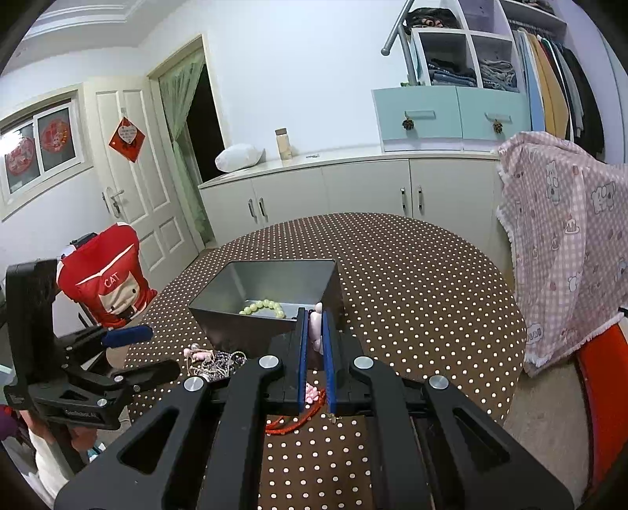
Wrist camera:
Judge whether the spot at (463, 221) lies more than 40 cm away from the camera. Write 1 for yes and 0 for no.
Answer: 1
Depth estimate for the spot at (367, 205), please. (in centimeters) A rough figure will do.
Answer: It's about 102 cm away.
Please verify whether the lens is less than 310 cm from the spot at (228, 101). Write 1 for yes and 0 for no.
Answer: 1
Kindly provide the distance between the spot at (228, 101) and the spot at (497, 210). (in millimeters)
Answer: roughly 1782 mm
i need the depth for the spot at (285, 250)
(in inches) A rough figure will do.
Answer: Maybe 18 in.
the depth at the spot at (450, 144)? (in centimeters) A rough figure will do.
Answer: 84 cm from the camera.
